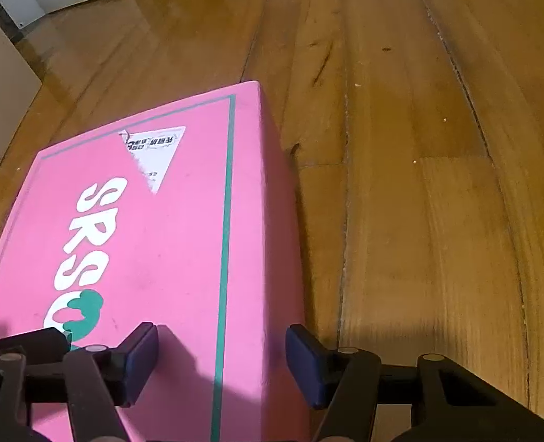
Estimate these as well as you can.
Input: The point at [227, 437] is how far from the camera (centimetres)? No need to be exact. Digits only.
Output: 11
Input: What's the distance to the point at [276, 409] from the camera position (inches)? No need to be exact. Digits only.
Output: 5
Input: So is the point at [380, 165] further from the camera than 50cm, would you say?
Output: no
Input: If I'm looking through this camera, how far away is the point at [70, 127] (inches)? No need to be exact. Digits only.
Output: 22
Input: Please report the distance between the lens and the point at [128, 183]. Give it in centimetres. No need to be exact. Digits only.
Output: 21
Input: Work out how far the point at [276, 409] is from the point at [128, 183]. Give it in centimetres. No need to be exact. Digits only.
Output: 15
